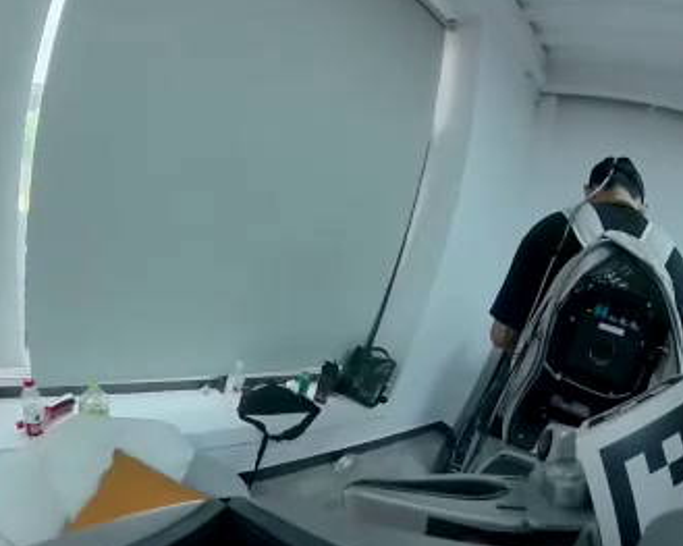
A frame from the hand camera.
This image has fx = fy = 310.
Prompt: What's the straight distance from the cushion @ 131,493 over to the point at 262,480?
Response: 906 millimetres

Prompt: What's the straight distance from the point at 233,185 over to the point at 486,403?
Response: 1723 millimetres

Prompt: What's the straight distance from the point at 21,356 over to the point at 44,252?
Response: 429 millimetres

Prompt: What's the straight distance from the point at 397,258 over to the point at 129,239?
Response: 1413 millimetres

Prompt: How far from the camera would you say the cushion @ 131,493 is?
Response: 508 millimetres

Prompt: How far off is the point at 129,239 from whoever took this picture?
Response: 849 millimetres

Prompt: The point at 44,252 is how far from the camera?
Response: 654 millimetres

